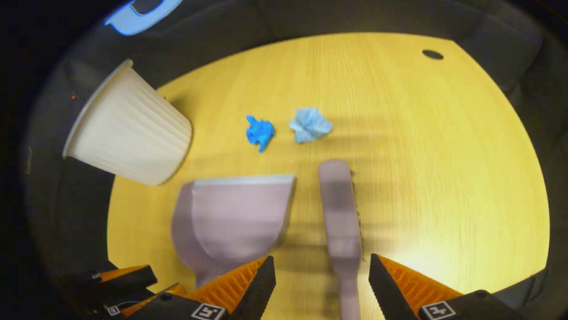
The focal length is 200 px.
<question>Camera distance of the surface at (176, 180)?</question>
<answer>Approximately 0.349 m.</answer>
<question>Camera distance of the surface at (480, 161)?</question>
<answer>Approximately 0.168 m.</answer>
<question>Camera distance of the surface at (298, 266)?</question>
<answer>Approximately 0.203 m.</answer>
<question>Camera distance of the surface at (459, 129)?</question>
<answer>Approximately 0.202 m.</answer>
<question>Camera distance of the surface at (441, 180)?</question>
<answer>Approximately 0.182 m.</answer>
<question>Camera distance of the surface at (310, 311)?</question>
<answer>Approximately 0.167 m.</answer>
